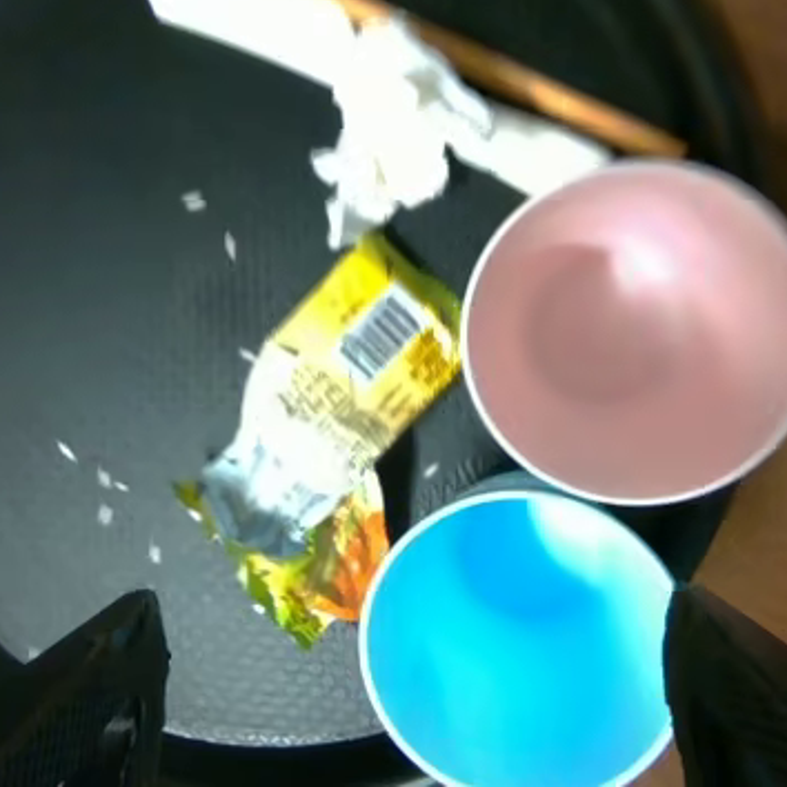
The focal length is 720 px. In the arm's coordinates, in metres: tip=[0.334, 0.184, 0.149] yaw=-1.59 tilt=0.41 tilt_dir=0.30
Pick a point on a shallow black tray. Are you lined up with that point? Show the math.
Shallow black tray: pixel (16, 310)
Spot straight below the gripper: (477, 466)
Offset right in the image ≈ -0.177 m
Offset up in the image ≈ 0.055 m
Image right, in the arm's axes = (cos(yaw), sin(yaw)) = (cos(-1.59), sin(-1.59)) = (-0.019, -1.000)
Image up, in the arm's axes = (-sin(yaw), cos(yaw)) = (1.000, -0.019)
Move = offset right × image right + offset up × image up = -0.177 × (-0.019, -1.000) + 0.055 × (1.000, -0.019) = (0.058, 0.176) m
Goal = tip + move = (0.334, 0.184) + (0.058, 0.176) = (0.392, 0.360) m
Distance to move = √(0.058² + 0.176²) = 0.185 m
Lined up (within 0.02 m)? 0.185 ≥ 0.02, so no
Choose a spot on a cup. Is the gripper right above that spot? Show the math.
Cup: pixel (601, 330)
Spot straight below the gripper: (477, 466)
Offset right in the image ≈ 0.039 m
Offset up in the image ≈ 0.047 m
Image right, in the arm's axes = (cos(yaw), sin(yaw)) = (cos(-1.59), sin(-1.59)) = (-0.019, -1.000)
Image up, in the arm's axes = (-sin(yaw), cos(yaw)) = (1.000, -0.019)
Move = offset right × image right + offset up × image up = 0.039 × (-0.019, -1.000) + 0.047 × (1.000, -0.019) = (0.046, -0.040) m
Goal = tip + move = (0.334, 0.184) + (0.046, -0.040) = (0.380, 0.144) m
Distance to move = √(0.046² + (-0.040)²) = 0.061 m
Lined up (within 0.02 m)? 0.061 ≥ 0.02, so no
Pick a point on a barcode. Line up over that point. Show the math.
Barcode: pixel (379, 339)
Spot straight below the gripper: (477, 466)
Offset right in the image ≈ -0.031 m
Offset up in the image ≈ 0.043 m
Image right, in the arm's axes = (cos(yaw), sin(yaw)) = (cos(-1.59), sin(-1.59)) = (-0.019, -1.000)
Image up, in the arm's axes = (-sin(yaw), cos(yaw)) = (1.000, -0.019)
Move = offset right × image right + offset up × image up = -0.031 × (-0.019, -1.000) + 0.043 × (1.000, -0.019) = (0.044, 0.030) m
Goal = tip + move = (0.334, 0.184) + (0.044, 0.030) = (0.378, 0.214) m
Distance to move = √(0.044² + 0.030²) = 0.053 m
Lined up before moving (within 0.02 m)? 0.053 ≥ 0.02, so no
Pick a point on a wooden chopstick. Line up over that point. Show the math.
Wooden chopstick: pixel (487, 67)
Spot straight below the gripper: (477, 466)
Offset right in the image ≈ 0.002 m
Offset up in the image ≈ 0.132 m
Image right, in the arm's axes = (cos(yaw), sin(yaw)) = (cos(-1.59), sin(-1.59)) = (-0.019, -1.000)
Image up, in the arm's axes = (-sin(yaw), cos(yaw)) = (1.000, -0.019)
Move = offset right × image right + offset up × image up = 0.002 × (-0.019, -1.000) + 0.132 × (1.000, -0.019) = (0.132, -0.005) m
Goal = tip + move = (0.334, 0.184) + (0.132, -0.005) = (0.466, 0.179) m
Distance to move = √(0.132² + (-0.005)²) = 0.132 m
Lined up before moving (within 0.02 m)? 0.132 ≥ 0.02, so no
